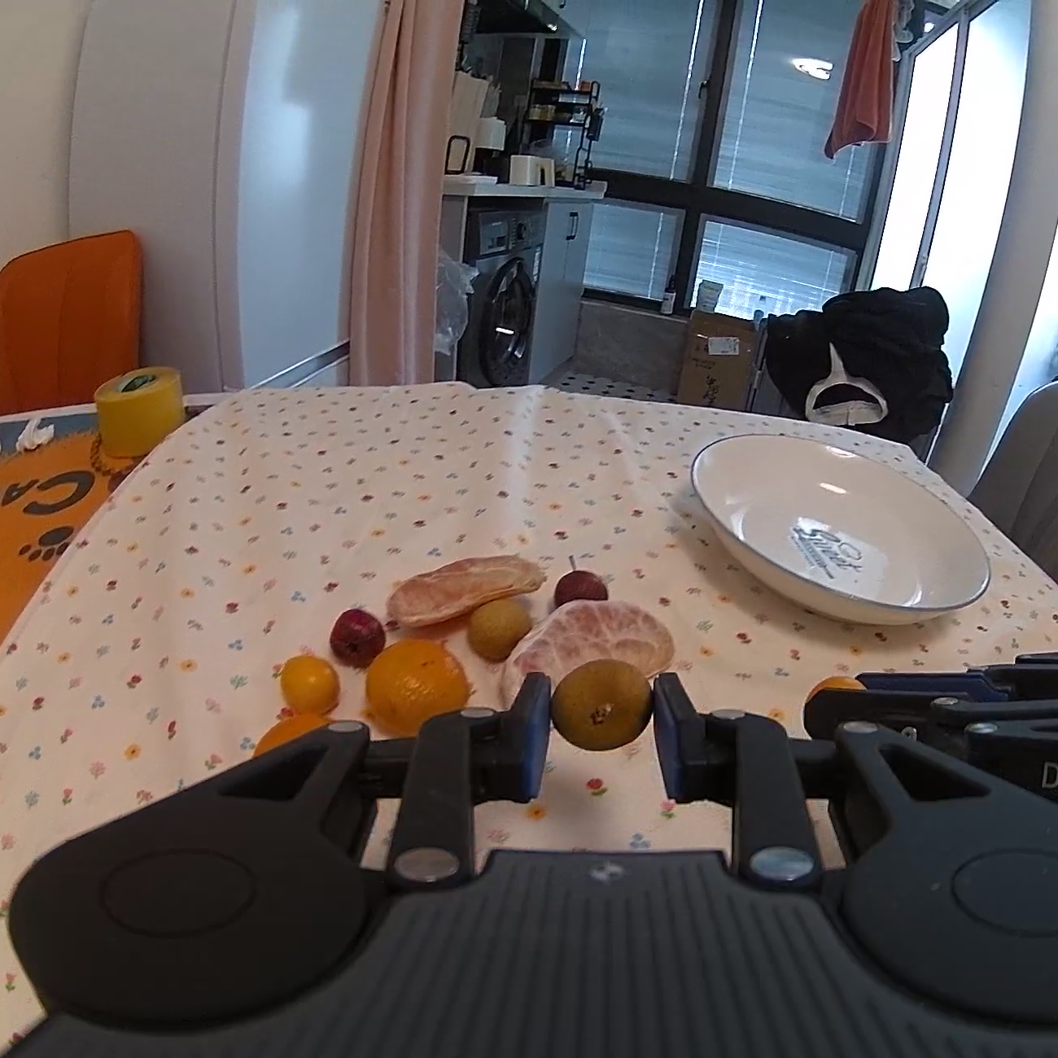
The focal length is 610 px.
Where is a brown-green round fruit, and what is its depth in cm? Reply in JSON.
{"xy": [604, 699], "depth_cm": 13.5}
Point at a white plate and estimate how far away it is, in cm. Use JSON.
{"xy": [848, 538], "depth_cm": 40.0}
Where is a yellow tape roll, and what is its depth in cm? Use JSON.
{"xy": [138, 405], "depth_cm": 35.7}
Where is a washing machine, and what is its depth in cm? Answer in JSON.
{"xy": [504, 240], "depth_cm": 166.3}
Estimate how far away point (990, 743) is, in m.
0.107
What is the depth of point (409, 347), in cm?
123.7
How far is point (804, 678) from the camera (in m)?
0.285
